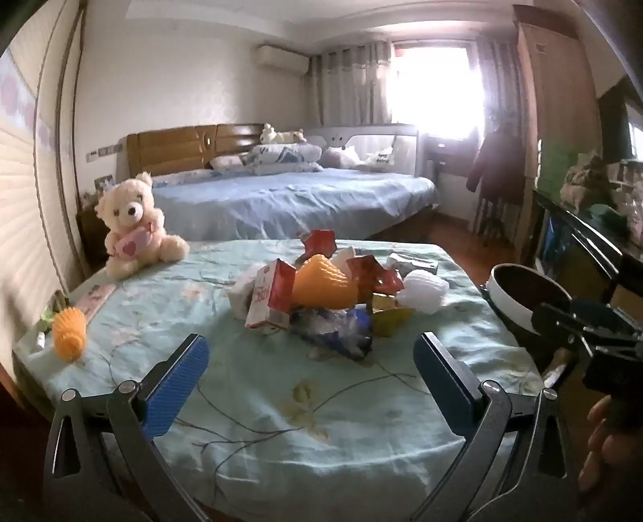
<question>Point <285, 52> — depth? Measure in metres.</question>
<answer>Looks like 2.46 metres.</answer>
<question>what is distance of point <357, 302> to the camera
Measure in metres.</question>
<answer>Roughly 0.32 metres from the viewpoint.</answer>
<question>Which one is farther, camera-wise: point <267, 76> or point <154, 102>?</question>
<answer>Looks like point <267, 76>.</answer>
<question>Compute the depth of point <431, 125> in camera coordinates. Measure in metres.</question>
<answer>Approximately 2.25 metres.</answer>
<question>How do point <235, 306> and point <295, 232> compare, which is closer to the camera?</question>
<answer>That would be point <235, 306>.</answer>
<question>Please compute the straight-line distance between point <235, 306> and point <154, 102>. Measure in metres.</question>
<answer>roughly 2.70 metres</answer>
